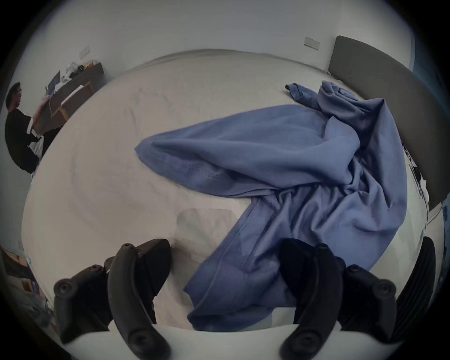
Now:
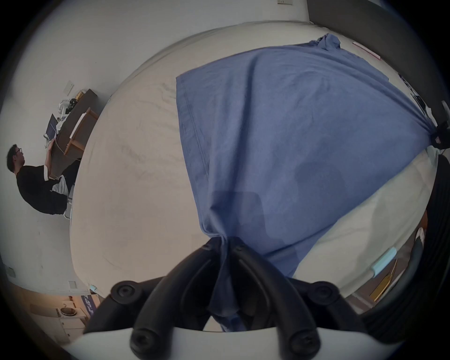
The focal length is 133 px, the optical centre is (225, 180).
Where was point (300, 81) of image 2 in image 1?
[267, 127]
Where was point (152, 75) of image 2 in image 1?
[144, 76]
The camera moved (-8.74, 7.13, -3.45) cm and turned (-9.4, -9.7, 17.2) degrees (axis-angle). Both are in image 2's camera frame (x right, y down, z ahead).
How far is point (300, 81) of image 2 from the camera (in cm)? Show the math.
Same point in image 1: (267, 127)
Lens distortion: too large to triangulate
Depth ≈ 18.2 cm
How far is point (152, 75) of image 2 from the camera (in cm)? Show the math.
Same point in image 1: (144, 76)
Lens distortion: too large to triangulate
Depth ≈ 42.6 cm
